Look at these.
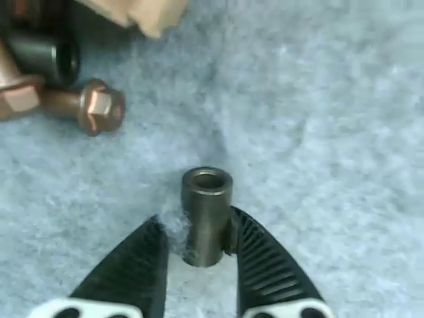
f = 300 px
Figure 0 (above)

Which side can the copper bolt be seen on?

left

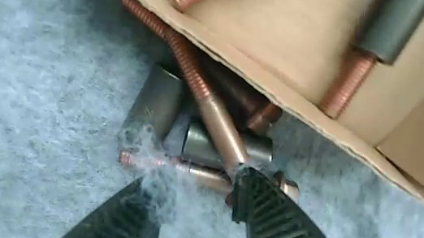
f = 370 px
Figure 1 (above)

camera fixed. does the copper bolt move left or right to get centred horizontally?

left

